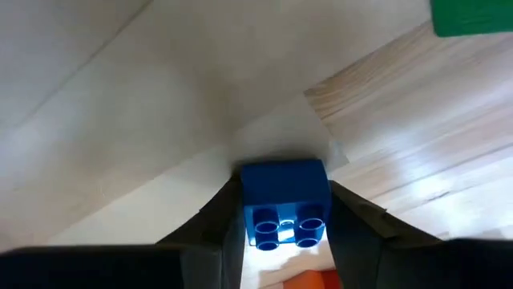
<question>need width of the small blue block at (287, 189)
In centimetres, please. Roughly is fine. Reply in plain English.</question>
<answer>About 3 cm across.</answer>
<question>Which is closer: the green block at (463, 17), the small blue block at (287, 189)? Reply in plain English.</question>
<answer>The green block is closer.</answer>
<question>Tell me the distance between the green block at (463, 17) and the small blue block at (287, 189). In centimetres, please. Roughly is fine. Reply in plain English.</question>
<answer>7 cm</answer>
